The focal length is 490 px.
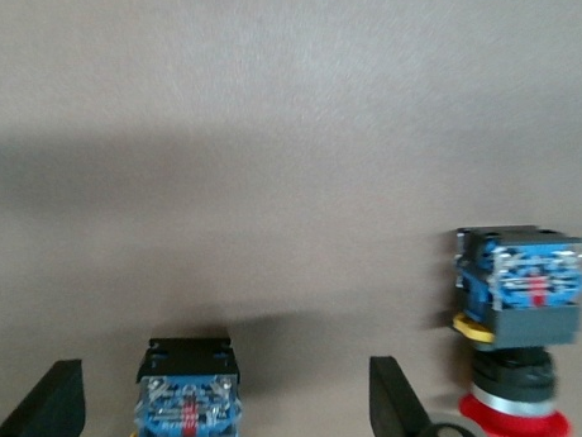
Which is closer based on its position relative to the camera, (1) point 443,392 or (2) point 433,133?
(2) point 433,133

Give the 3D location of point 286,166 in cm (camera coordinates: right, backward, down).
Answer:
(-0.2, -18.3, -2.0)

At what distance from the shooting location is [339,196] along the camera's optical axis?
189 mm

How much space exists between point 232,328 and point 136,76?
0.10 meters

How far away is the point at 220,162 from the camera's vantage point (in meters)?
0.18

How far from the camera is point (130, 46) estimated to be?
0.542ft

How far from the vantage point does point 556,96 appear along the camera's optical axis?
0.19m

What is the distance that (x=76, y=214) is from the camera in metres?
0.17

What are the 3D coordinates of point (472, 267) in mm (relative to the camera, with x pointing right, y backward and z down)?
(68, -190, 18)

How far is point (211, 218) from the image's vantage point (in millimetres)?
183

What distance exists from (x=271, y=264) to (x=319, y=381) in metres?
0.05

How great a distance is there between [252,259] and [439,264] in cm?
7.5

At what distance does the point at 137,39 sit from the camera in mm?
165

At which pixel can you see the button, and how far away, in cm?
(187, 421), 16.7 cm

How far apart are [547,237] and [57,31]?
0.622ft

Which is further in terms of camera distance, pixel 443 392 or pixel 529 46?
pixel 443 392

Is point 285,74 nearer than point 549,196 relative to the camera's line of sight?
Yes

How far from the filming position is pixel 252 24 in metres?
0.17
